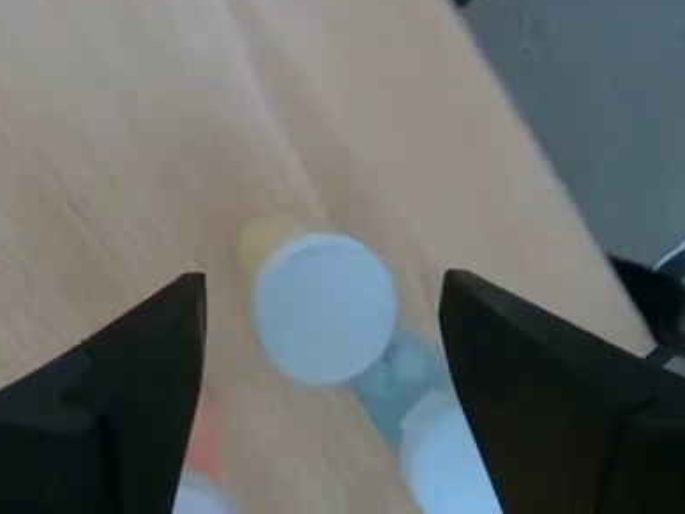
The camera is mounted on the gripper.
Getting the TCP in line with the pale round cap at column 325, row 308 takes 0 centimetres to the right and 1 centimetre down.
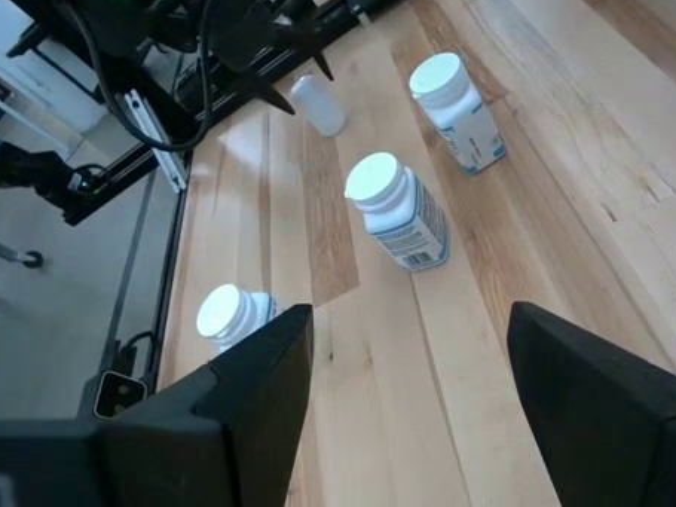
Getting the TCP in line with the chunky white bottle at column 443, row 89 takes 4 centimetres to the right and 4 centimetres up.
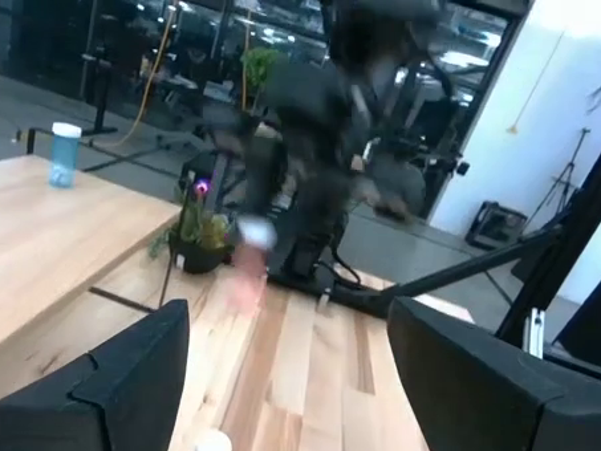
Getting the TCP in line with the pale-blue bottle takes 20 centimetres to the left and 1 centimetre up.
